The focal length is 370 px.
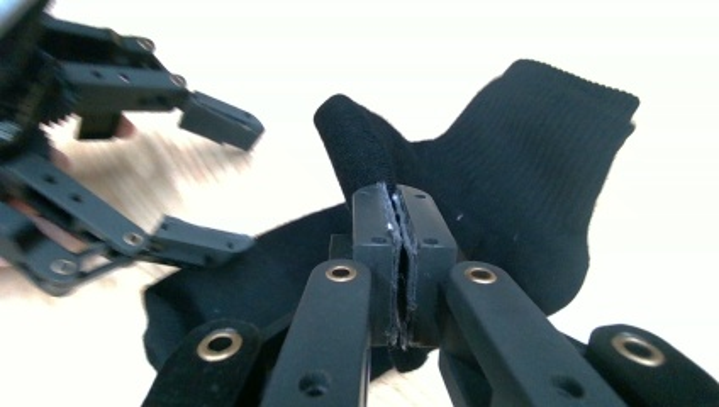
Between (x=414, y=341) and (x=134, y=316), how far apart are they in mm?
144

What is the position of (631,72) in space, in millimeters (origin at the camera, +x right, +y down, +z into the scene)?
(171, -82, 230)

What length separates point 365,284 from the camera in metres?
0.069

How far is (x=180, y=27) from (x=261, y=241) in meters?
0.212

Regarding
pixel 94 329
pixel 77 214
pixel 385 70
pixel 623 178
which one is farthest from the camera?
pixel 385 70

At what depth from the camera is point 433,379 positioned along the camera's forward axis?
14.6cm

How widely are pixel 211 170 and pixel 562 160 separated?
187 millimetres

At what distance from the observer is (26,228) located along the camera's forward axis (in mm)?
116

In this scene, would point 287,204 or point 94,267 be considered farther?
point 287,204

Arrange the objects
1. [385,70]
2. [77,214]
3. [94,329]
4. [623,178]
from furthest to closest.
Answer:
[385,70] → [623,178] → [94,329] → [77,214]

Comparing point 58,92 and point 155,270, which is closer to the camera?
point 58,92

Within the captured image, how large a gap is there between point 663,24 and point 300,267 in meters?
0.292

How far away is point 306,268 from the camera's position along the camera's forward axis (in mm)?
171

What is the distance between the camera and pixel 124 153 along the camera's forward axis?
22.1 cm

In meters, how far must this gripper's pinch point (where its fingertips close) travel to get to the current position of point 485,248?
0.082

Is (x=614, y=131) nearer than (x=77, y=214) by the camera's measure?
No

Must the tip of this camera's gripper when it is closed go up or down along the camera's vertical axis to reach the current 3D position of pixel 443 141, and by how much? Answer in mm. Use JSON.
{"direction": "up", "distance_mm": 41}

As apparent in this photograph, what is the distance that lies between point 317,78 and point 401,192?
0.164 metres

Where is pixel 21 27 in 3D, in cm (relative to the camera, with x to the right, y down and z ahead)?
(-12.3, -6.4, 13.4)

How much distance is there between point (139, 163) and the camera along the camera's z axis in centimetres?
21.6

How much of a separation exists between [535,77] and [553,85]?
0.46 inches

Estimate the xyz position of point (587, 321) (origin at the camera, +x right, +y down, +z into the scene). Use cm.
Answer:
(9.6, 5.0, 15.3)

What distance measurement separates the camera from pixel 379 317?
0.082 meters

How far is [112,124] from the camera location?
187 mm

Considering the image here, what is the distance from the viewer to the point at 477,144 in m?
0.201

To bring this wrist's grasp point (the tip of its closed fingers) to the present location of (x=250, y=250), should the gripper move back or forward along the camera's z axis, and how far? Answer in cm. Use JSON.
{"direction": "forward", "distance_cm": 6.1}

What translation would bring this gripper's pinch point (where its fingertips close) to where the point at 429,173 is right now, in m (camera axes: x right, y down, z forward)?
(0.029, -0.022, 0.082)
